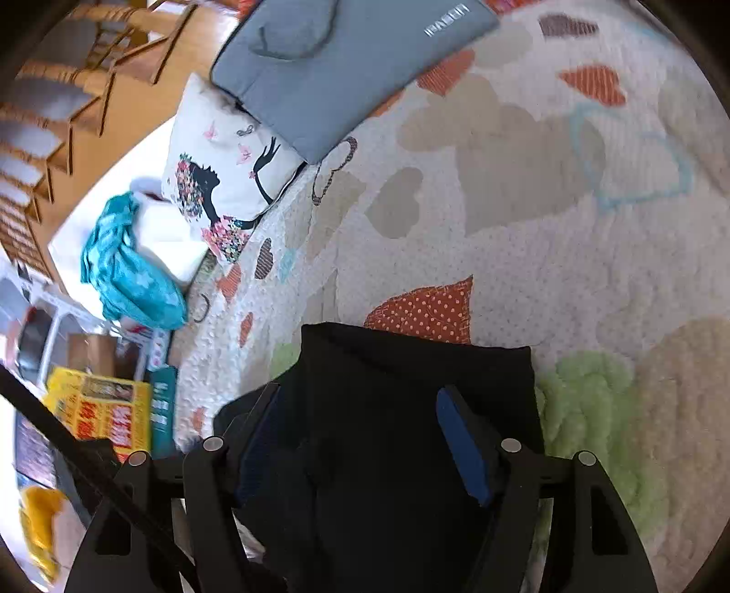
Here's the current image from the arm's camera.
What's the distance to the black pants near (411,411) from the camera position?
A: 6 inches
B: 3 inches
A
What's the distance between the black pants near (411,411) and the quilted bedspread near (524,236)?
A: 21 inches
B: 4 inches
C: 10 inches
B
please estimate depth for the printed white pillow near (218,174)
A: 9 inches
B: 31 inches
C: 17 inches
C
